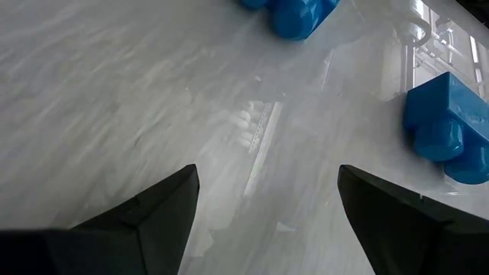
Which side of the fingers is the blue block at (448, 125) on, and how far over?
Right: 4.9 inches.
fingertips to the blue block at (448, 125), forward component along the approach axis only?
2.4 inches.
